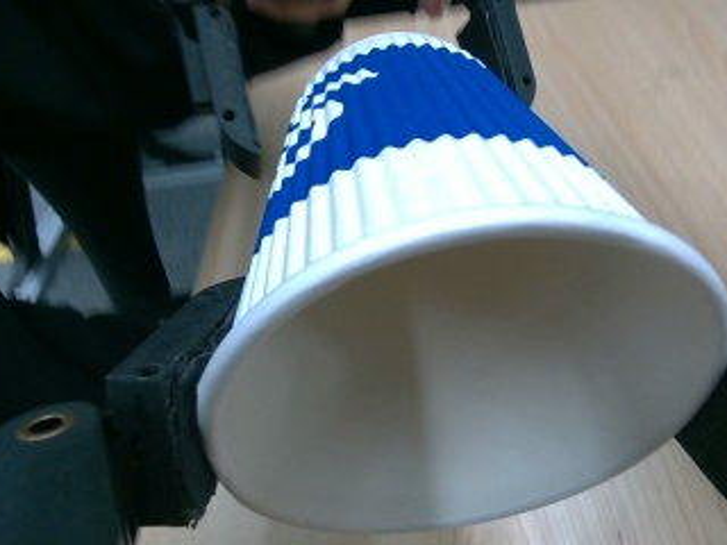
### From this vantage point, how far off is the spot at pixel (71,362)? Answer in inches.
I'd say 11.8 inches.

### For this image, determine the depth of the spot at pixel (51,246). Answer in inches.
Approximately 52.5 inches.

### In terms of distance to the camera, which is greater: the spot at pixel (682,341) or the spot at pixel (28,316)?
I'd go with the spot at pixel (28,316).

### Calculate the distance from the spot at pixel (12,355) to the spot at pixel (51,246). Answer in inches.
About 48.5 inches.

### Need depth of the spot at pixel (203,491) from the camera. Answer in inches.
Its depth is about 2.7 inches.

